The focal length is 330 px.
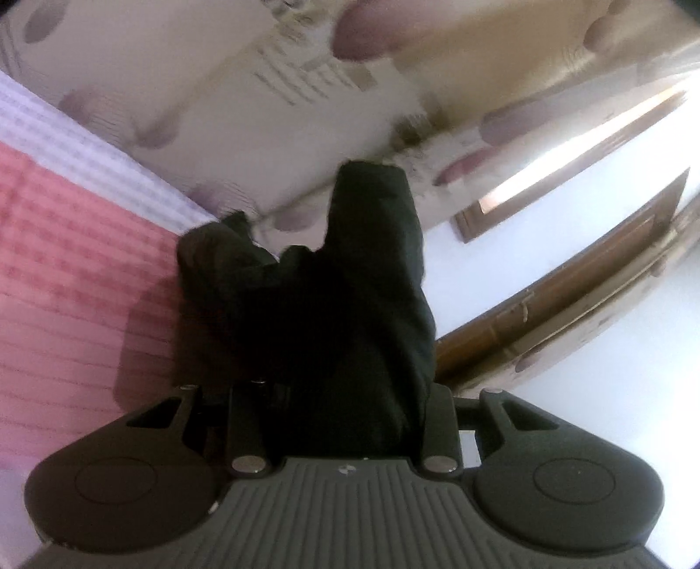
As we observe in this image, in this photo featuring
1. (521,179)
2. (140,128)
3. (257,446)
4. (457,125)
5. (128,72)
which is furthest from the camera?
(521,179)

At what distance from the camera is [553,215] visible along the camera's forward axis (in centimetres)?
70.9

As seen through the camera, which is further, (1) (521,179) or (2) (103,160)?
(1) (521,179)

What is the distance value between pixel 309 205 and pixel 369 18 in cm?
30.6

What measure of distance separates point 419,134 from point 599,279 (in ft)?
4.211

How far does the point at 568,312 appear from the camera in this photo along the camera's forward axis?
122.4 centimetres

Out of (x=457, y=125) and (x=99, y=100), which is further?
(x=457, y=125)

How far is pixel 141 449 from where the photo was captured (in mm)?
55

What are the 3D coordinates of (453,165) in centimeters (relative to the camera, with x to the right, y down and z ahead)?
(16.4, -18.3, 43.9)

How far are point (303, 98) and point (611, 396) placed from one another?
6.345ft

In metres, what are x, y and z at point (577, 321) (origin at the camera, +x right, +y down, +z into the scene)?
(1.060, 0.150, 1.185)

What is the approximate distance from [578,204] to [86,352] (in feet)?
3.362

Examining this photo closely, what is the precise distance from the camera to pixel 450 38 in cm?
31.0

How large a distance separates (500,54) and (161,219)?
54.8cm

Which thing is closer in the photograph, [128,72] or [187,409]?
[187,409]

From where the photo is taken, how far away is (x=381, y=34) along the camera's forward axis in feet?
0.866

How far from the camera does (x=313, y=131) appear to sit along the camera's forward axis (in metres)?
0.406

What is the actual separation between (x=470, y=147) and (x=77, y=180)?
0.521 meters

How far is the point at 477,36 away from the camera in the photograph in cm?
31.7

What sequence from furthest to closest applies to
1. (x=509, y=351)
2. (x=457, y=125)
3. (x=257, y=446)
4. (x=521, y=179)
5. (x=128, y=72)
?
(x=509, y=351) > (x=521, y=179) > (x=457, y=125) > (x=128, y=72) > (x=257, y=446)

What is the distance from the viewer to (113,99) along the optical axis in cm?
28.0

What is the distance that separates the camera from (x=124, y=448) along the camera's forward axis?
2.10 inches

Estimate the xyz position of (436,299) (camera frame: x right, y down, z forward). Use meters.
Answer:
(0.263, 0.030, 0.889)
